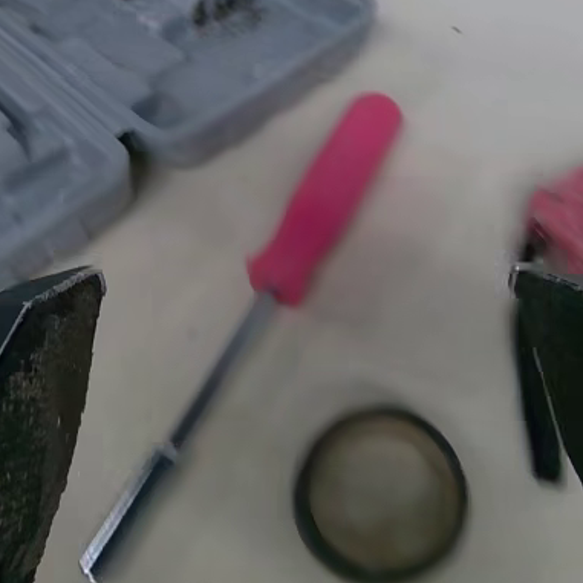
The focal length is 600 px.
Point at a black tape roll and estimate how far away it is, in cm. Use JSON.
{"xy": [381, 495], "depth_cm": 15.7}
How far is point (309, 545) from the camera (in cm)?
15.1
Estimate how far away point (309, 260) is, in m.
0.20
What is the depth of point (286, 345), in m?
0.18
